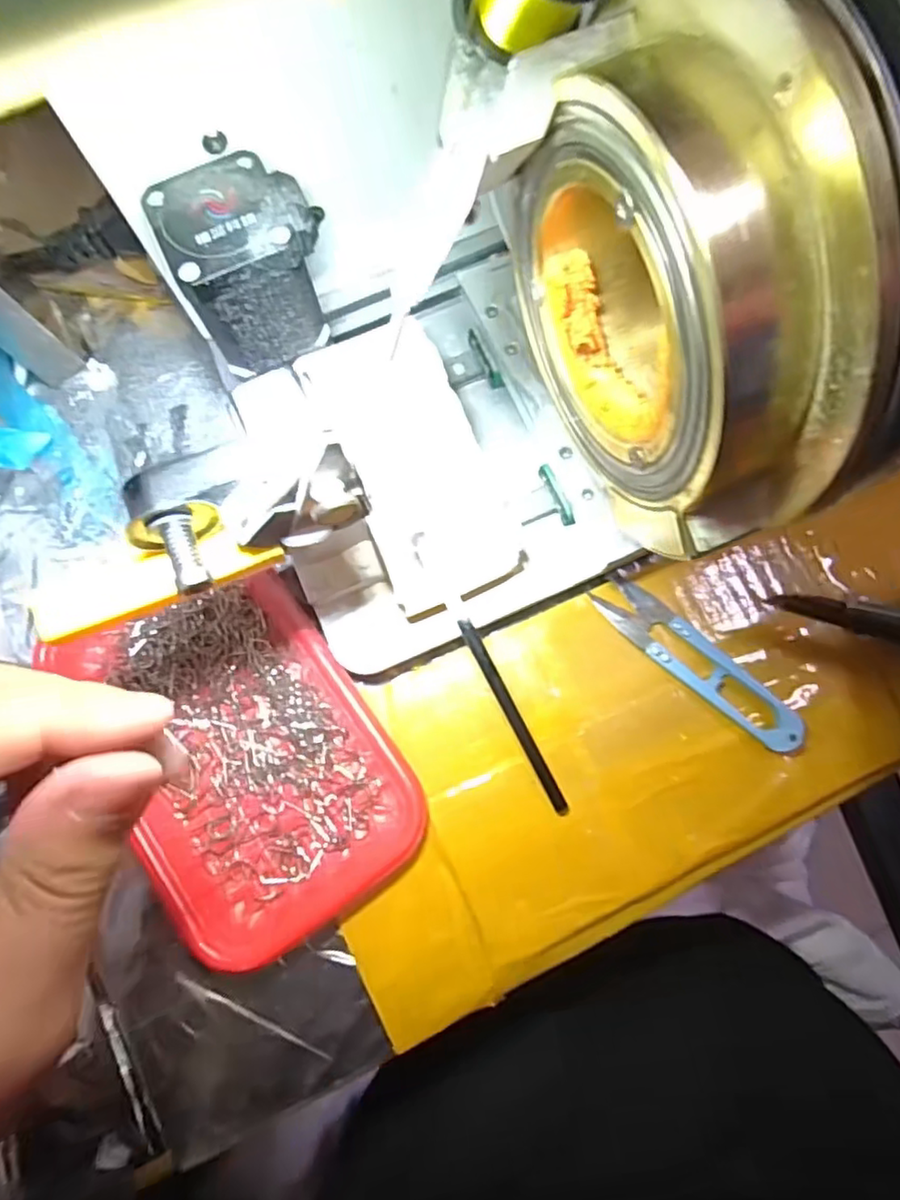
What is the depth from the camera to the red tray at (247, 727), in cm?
26.3
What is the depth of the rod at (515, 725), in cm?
25.6
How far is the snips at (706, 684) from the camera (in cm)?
27.1
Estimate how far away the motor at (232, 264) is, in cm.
22.7
